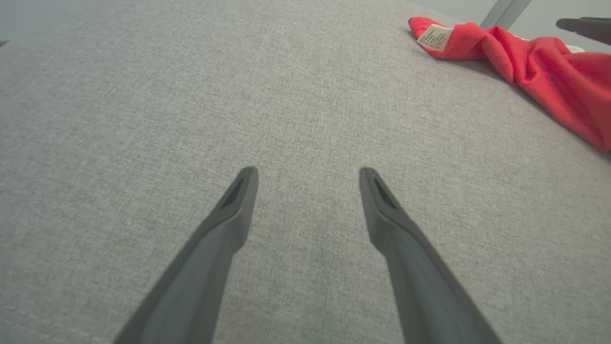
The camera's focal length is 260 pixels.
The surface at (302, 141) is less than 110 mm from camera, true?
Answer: No.
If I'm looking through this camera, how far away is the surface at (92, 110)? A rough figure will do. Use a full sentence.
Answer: The surface at (92, 110) is at a depth of 147 mm.
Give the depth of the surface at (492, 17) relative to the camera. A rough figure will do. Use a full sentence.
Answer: Judging by eye, the surface at (492, 17) is 600 mm from the camera.
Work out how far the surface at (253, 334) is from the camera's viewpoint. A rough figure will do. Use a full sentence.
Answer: Along the camera's viewing axis, the surface at (253, 334) is 115 mm out.
